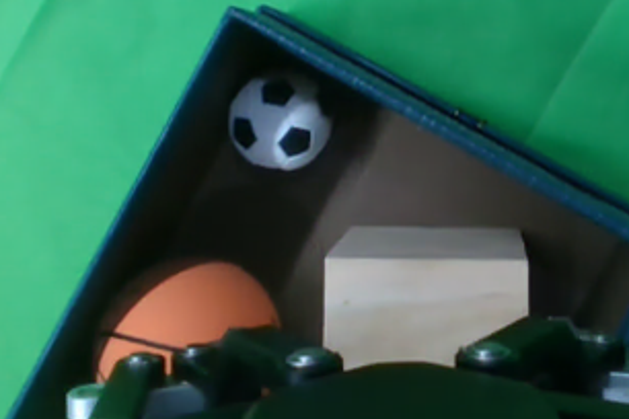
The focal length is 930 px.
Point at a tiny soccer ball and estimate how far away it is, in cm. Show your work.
Position in the image: (278, 118)
Edge pixels: (231, 121), (329, 121)
Size in the image = 329 - 231 = 98 px
True size ≈ 3.2 cm
Distance from the camera = focal length × true size / size in the image = 930 × 3.2 / 98 = 30.4 cm
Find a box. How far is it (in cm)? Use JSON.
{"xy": [416, 167], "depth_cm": 33.1}
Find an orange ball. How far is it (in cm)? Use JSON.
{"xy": [206, 298], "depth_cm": 28.7}
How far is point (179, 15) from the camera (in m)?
0.342
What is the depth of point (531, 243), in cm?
32.8
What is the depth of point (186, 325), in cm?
28.1
